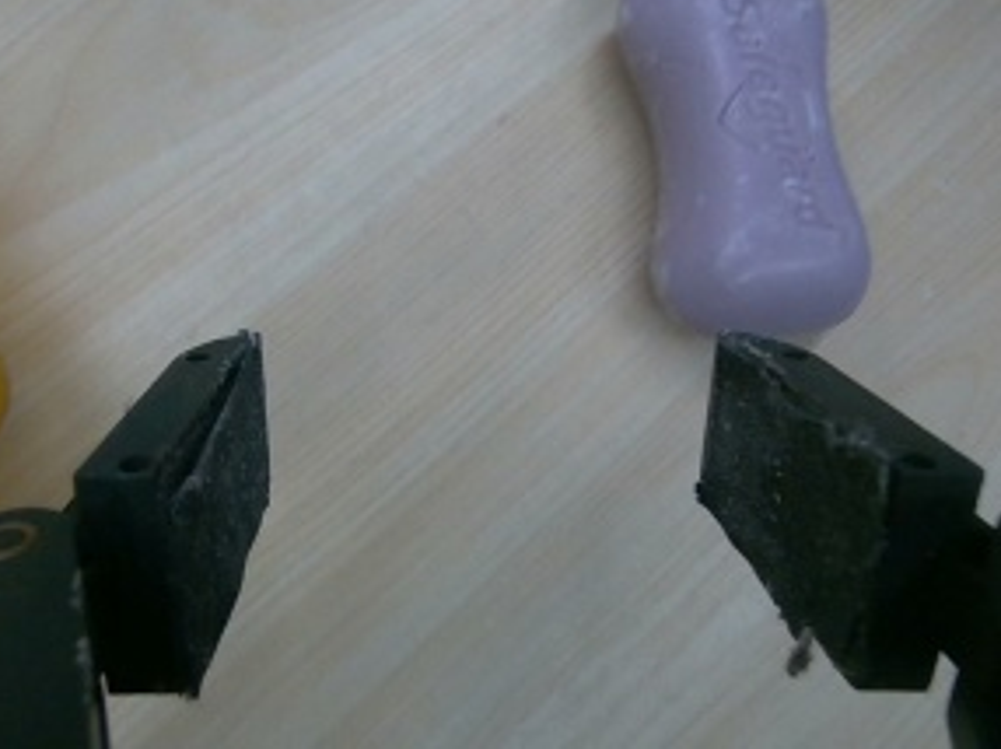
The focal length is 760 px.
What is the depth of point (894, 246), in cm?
19.9
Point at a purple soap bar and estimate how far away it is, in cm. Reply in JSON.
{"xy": [757, 232], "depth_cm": 16.3}
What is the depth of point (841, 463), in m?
0.07
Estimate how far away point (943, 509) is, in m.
0.07
